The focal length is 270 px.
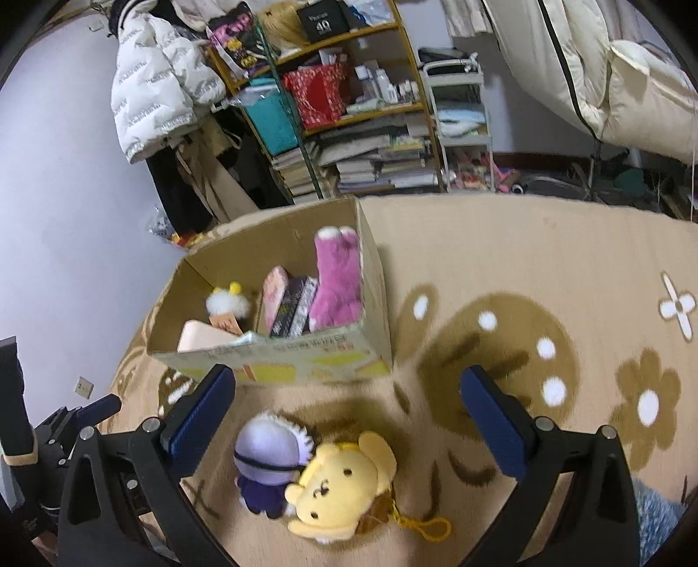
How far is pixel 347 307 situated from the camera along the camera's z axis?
24.7 centimetres

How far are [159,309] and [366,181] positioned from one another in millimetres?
970

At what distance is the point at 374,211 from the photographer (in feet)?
1.395

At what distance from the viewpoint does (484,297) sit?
0.861 ft

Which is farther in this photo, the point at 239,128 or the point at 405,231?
the point at 239,128

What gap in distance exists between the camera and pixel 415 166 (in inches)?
38.32

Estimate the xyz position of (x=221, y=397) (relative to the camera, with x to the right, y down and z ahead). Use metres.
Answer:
(-0.050, 0.043, 0.092)

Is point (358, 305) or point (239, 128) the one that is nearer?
point (358, 305)

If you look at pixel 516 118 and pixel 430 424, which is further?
pixel 516 118

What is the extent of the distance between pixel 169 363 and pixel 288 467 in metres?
0.167

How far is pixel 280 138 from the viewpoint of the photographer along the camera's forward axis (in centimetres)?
90.7

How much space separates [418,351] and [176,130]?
3.258 feet

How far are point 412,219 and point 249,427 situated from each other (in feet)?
1.121

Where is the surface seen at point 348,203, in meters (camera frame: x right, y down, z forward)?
(0.000, -0.085, 0.256)

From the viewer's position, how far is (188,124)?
686 millimetres

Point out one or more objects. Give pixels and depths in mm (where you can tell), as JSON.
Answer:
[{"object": "shelf", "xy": [349, 109], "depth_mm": 855}, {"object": "cream mattress", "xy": [589, 74]}, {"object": "pink plush", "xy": [338, 279], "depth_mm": 238}, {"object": "yellow bear plush", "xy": [343, 482], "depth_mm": 167}, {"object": "white cart", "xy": [458, 118], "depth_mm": 733}, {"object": "cardboard box", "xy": [306, 364], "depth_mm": 220}]

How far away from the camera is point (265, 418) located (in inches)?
8.79

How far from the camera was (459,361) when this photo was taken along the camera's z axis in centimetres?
23.2
